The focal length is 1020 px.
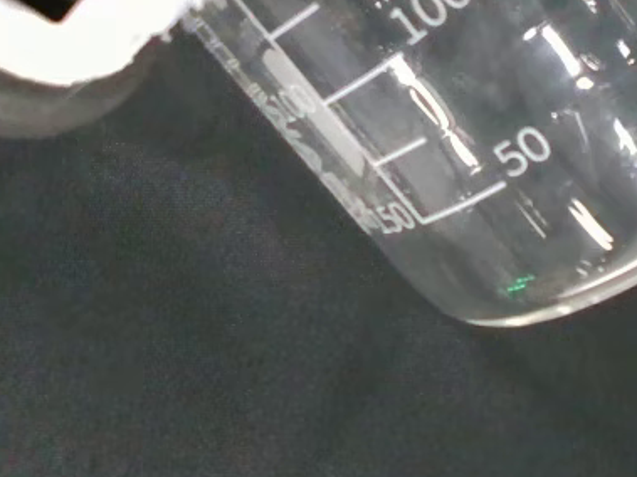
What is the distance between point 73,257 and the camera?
26.0cm

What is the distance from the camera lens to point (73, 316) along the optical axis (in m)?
0.26

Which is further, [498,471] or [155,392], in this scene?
[498,471]

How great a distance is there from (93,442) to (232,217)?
0.224ft

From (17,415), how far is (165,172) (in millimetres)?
71

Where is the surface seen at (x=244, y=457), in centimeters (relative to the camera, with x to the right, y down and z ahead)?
(-2.0, 6.1, 28.3)

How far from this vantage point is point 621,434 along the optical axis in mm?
333

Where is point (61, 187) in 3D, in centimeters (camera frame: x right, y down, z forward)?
(-6.3, -1.3, 25.7)

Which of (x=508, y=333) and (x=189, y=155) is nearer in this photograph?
(x=189, y=155)

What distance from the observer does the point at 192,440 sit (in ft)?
0.91

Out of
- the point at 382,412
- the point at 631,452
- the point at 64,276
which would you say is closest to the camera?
the point at 64,276

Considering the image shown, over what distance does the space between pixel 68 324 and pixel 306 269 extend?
0.07m

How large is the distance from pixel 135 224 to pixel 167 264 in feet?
0.04

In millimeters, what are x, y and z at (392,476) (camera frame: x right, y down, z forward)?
(22, 70, 301)

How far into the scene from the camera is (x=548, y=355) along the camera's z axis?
319 millimetres

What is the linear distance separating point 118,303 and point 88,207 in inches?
1.01

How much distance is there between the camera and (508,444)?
0.32 meters

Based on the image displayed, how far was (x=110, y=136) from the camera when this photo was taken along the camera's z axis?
0.26m

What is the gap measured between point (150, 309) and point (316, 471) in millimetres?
68

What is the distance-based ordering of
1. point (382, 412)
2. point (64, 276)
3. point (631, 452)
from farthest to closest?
point (631, 452) > point (382, 412) > point (64, 276)

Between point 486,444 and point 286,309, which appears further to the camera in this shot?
point 486,444

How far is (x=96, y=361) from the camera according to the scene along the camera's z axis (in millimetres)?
265

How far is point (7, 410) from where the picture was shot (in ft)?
0.84
